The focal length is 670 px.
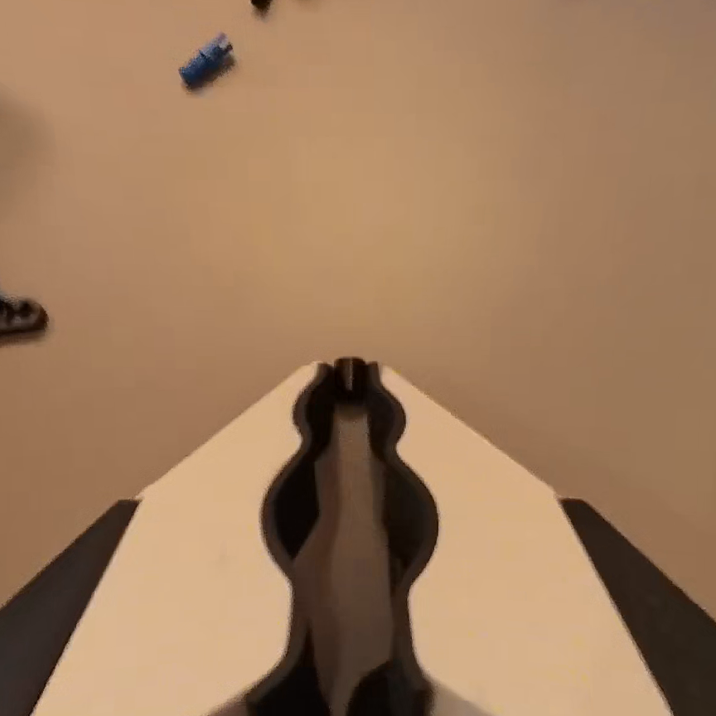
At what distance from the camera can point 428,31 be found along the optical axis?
0.19 metres

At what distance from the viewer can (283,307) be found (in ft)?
0.54

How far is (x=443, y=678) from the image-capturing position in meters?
0.07

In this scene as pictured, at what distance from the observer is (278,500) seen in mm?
94
